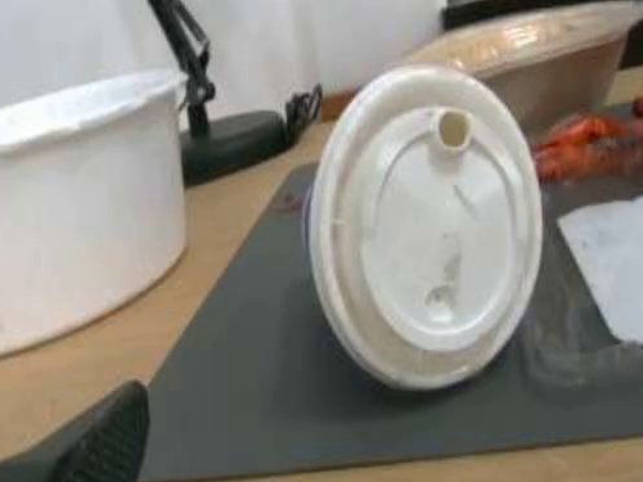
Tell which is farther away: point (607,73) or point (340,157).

Point (607,73)

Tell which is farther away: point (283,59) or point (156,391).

Point (283,59)

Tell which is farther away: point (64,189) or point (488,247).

Point (64,189)

